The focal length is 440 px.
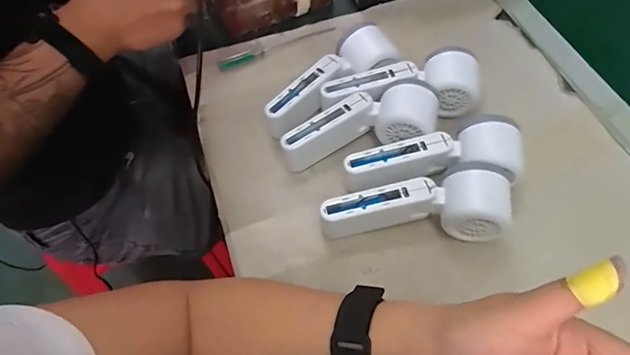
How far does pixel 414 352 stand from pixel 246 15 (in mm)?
421

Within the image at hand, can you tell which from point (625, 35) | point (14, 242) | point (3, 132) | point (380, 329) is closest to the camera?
point (380, 329)

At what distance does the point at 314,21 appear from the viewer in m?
0.551

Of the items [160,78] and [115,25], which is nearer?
[115,25]

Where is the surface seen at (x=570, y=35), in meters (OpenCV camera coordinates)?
(0.802, -0.444, 1.373)

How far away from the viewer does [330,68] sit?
1.500 feet

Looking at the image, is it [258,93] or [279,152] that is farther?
[258,93]

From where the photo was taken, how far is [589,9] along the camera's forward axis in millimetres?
1299

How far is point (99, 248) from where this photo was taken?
0.605 m

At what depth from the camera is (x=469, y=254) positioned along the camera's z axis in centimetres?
41.1

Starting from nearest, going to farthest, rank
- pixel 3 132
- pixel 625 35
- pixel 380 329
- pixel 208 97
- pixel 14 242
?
1. pixel 380 329
2. pixel 3 132
3. pixel 208 97
4. pixel 14 242
5. pixel 625 35

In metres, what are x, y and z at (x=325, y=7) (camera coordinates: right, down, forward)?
(0.013, -0.219, 0.565)

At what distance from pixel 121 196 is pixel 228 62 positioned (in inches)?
9.33

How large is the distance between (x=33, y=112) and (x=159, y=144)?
0.885 feet

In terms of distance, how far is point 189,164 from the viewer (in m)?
0.613

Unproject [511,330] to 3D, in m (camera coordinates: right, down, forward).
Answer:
(0.105, 0.082, 0.234)

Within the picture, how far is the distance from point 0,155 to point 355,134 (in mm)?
314

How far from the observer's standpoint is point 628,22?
4.182 feet

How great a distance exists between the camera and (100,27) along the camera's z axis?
0.406m

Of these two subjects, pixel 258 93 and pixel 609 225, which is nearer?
pixel 609 225

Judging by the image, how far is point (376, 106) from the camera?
44.2 cm

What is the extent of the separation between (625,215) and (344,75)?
0.994ft

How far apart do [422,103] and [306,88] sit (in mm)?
117
